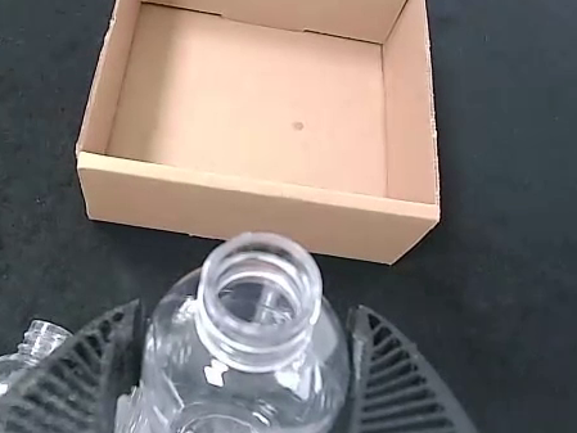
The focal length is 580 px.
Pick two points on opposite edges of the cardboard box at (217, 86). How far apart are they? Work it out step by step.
Actual span ≈ 14.9 cm
Edge pixels: (97, 67), (434, 120)
Span in the image = √((434 - 97)² + (120 - 67)²) = 341 px
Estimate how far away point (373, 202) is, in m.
0.23
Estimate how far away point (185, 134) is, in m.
0.30
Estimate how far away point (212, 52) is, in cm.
32.5
